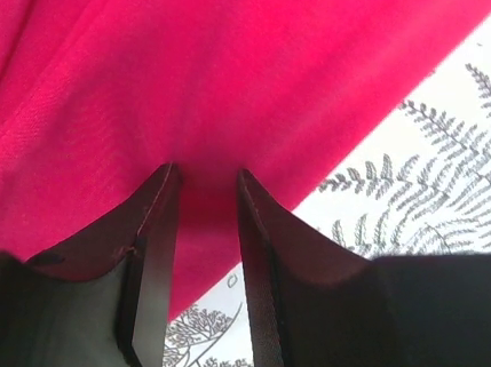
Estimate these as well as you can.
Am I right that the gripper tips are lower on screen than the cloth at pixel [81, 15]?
yes
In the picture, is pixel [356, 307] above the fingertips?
no
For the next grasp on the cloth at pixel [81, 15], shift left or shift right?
left
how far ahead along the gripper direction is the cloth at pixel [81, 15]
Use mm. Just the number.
22
